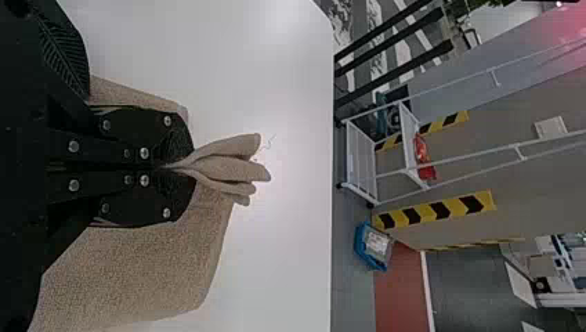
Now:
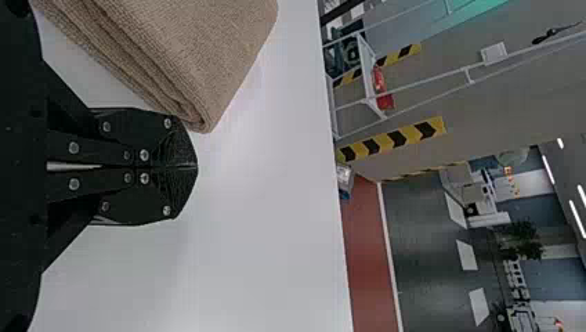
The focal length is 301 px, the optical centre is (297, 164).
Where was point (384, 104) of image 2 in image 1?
[426, 175]
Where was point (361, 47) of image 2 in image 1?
[403, 115]
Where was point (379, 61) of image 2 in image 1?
[422, 128]
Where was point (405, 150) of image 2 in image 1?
[449, 222]
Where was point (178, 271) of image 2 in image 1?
out of view
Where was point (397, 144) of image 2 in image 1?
[440, 216]
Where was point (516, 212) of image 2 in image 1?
out of view
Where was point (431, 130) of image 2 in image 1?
[478, 205]
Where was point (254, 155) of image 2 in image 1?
[228, 312]
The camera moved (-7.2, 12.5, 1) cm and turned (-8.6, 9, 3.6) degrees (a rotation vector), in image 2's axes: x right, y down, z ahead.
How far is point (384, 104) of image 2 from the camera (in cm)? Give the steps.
Same point in image 1: (426, 175)
Lens distortion: small
Without the rotation = (426, 175) rotated by (8.6, -9, -3.6) degrees = (373, 124)
Disparity in y = 124 - 104 = 20 px
Pixels from centre = 124 - 164 = -40 px
Depth = (focal length * move down - pixels from centre * move ahead) / disparity = (301 * 12.5 - (-40) * 1) / 20 = (3762.5 - (-40)) / 20 = 3802.5 / 20 = 190.1 cm
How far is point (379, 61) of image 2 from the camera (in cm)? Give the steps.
Same point in image 1: (422, 128)
Lens distortion: small
Without the rotation = (422, 128) rotated by (8.6, -9, -3.6) degrees = (369, 78)
Disparity in y = 78 - 61 = 17 px
Pixels from centre = 78 - 164 = -86 px
Depth = (focal length * move down - pixels from centre * move ahead) / disparity = (301 * 12.5 - (-86) * 1) / 17 = (3762.5 - (-86)) / 17 = 3848.5 / 17 = 226.4 cm
